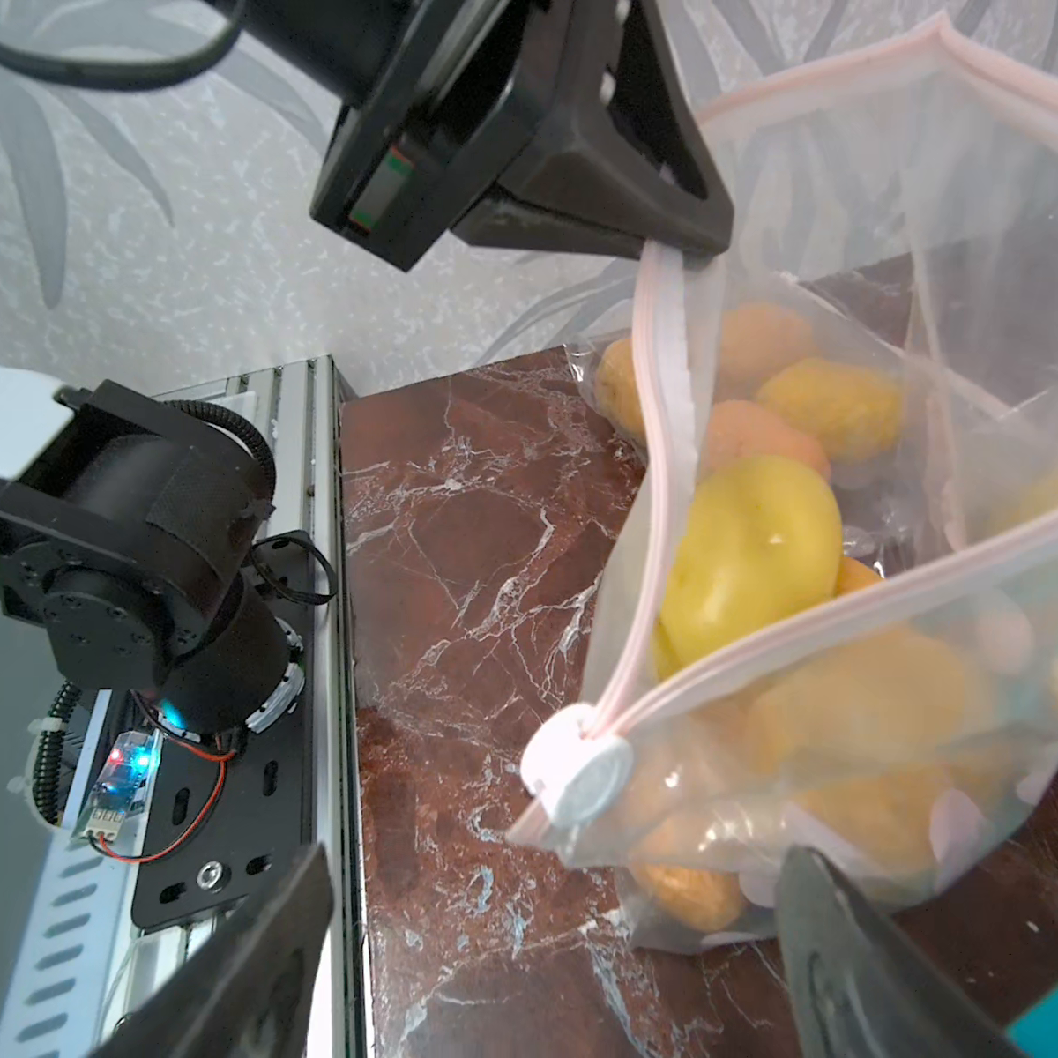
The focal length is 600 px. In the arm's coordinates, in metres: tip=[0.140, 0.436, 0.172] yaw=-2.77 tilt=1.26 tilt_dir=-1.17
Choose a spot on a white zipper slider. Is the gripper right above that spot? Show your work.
White zipper slider: pixel (577, 770)
Where the gripper would land: (603, 1039)
Error right in the picture: about 0.003 m
Error up in the picture: about 0.028 m
Picture right, in the arm's axes = (cos(yaw), sin(yaw)) = (cos(-2.77), sin(-2.77)) = (-0.932, -0.363)
Picture up, in the arm's axes = (-sin(yaw), cos(yaw)) = (0.363, -0.932)
Move = error right * picture right + error up * picture up = 0.003 * (-0.932, -0.363) + 0.028 * (0.363, -0.932) = (0.007, -0.027) m
New position = tip + move = (0.140, 0.436) + (0.007, -0.027) = (0.147, 0.409) m
Distance to move = sqrt(0.007^2 + (-0.027)^2) = 0.028 m
Lined up (within 0.02 m)? 0.028 >= 0.02, so no
